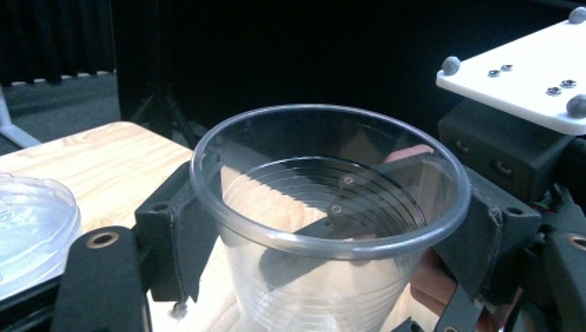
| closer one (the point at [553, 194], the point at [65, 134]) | point at [553, 194] |
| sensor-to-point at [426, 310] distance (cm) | 32 |
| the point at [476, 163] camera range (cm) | 14 |
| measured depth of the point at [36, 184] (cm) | 10 |
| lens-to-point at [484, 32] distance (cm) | 73 |
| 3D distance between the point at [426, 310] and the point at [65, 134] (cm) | 168 |
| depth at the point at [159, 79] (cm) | 126 |
